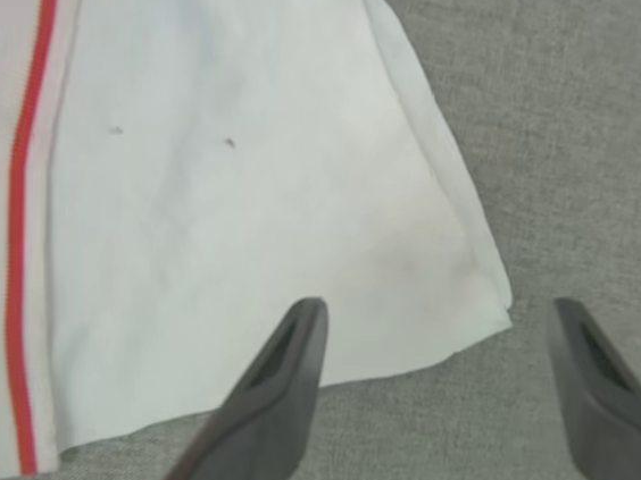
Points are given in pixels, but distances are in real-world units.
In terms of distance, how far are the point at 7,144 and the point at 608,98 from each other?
160 millimetres

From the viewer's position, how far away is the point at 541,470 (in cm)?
15.7

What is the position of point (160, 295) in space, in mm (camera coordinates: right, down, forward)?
(-41, 15, 154)

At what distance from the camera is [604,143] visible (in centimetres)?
15.2

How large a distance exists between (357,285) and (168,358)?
5.3 centimetres

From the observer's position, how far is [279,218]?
0.153m

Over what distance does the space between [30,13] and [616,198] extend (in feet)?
0.527

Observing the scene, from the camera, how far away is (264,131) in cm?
15.2

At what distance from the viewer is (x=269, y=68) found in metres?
0.151

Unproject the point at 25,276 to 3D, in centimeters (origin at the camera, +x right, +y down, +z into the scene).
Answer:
(-7.2, 0.9, 15.2)

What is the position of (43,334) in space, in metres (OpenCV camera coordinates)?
(-0.069, 0.024, 0.152)

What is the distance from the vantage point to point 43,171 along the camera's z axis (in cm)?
15.2

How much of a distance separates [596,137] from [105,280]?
140mm

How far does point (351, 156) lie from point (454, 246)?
37 millimetres

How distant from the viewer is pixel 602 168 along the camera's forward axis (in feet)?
0.498

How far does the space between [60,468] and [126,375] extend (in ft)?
0.101

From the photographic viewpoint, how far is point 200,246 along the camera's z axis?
15.3cm

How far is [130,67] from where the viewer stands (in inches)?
5.97
